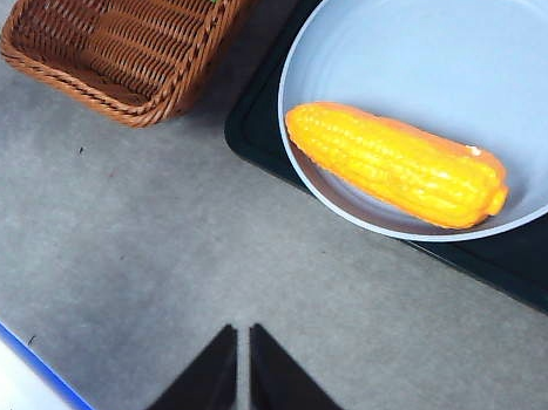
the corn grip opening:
4.6 centimetres
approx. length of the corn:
13.2 centimetres
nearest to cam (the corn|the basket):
The corn
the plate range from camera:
34.3 centimetres
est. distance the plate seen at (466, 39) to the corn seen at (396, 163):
11.4 centimetres
